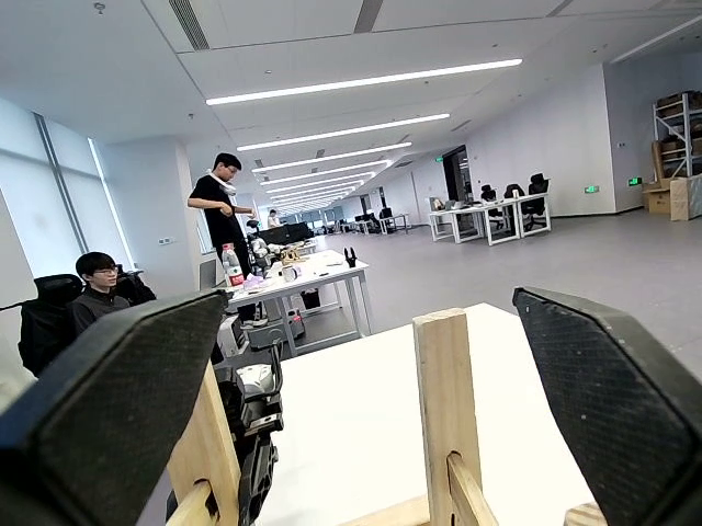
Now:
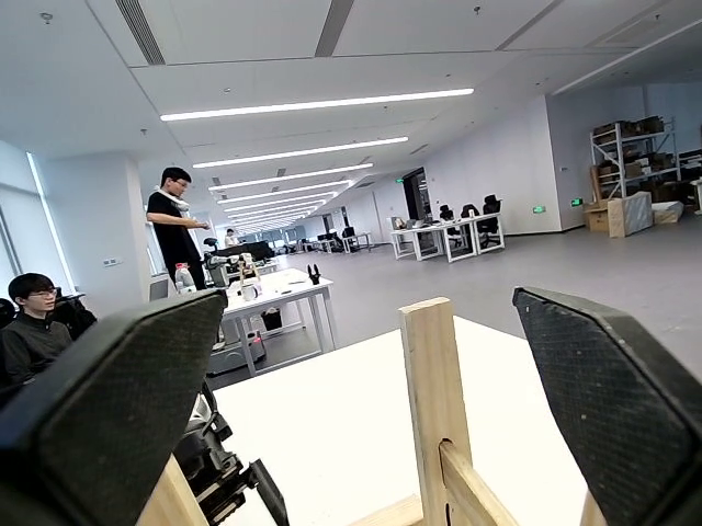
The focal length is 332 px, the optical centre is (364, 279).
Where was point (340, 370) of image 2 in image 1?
[372, 355]
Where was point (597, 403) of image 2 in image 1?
on the gripper
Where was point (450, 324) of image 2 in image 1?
moved
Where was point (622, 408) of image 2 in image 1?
on the gripper
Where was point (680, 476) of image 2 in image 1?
on the gripper
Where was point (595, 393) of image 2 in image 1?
on the gripper
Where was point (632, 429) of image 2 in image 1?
on the gripper
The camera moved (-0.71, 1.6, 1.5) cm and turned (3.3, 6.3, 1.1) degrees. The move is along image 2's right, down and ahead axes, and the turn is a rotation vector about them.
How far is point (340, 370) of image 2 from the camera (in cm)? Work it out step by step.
In image 1: (372, 355)
Lens distortion: small
Without the rotation = (372, 355) rotated by (-3.3, -6.3, -1.1) degrees = (337, 376)
Parallax in y = 376 - 370 = 6 px, too small to triangulate
Depth ≈ 74.9 cm
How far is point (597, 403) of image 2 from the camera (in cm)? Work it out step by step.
In image 1: it moves with the camera, so can't triangulate
Depth ≈ 6.5 cm
